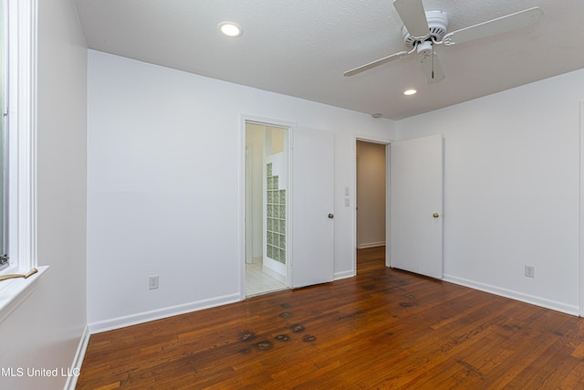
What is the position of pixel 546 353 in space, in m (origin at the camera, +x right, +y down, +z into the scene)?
(1.96, 1.22, 2.08)

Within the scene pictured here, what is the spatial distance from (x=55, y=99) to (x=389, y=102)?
3.55 meters

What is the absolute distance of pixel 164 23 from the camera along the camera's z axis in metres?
2.02

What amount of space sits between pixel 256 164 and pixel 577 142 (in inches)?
161

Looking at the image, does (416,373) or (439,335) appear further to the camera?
(439,335)

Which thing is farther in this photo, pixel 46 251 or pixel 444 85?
pixel 444 85

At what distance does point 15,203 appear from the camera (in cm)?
107

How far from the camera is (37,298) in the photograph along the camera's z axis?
1.17 m

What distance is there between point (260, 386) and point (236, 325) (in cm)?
86

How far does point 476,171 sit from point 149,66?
4.04m

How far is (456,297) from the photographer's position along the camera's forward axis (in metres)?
3.21

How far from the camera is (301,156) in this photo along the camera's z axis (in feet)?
11.6

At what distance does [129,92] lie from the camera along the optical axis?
254cm

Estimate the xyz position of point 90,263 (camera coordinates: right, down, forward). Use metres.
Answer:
(-1.76, 0.60, 2.36)

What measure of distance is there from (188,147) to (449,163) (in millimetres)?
3480

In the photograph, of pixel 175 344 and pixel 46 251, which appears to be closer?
pixel 46 251

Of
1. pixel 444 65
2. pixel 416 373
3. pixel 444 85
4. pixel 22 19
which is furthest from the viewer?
pixel 444 85

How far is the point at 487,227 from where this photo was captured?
11.3 feet

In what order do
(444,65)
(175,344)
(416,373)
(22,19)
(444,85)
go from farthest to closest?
(444,85) > (444,65) > (175,344) > (416,373) > (22,19)

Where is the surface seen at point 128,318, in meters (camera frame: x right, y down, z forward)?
(-1.52, 1.14, 2.50)

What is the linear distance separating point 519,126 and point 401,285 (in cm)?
239

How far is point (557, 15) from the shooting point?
1906 mm

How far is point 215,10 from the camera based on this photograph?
187 cm
